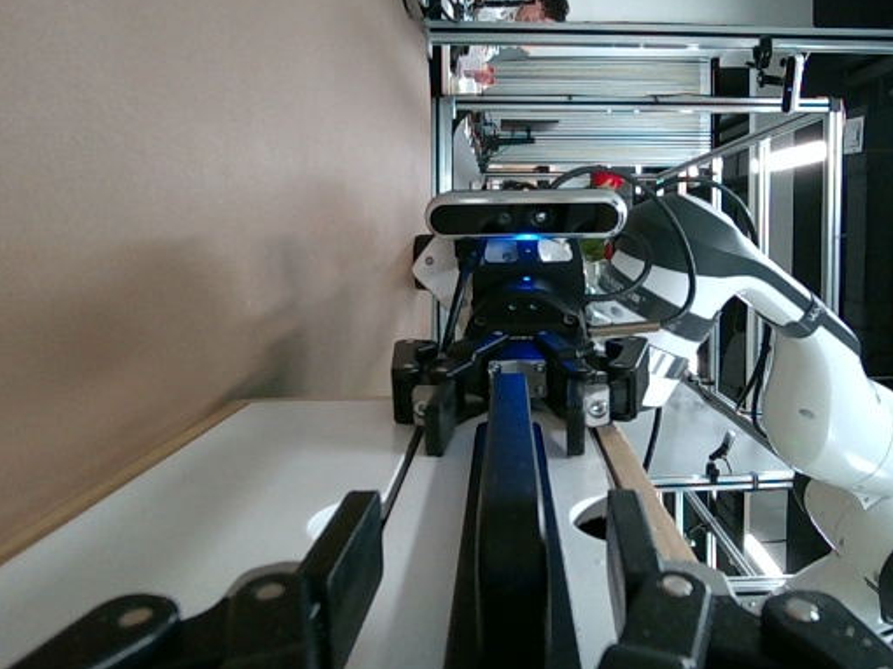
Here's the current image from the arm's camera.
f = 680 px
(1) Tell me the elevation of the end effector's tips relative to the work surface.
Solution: The drop is 15.1 cm.
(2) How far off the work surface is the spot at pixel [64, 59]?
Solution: Its height is 0.0 cm.
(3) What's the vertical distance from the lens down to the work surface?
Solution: The camera is at 15.4 cm.
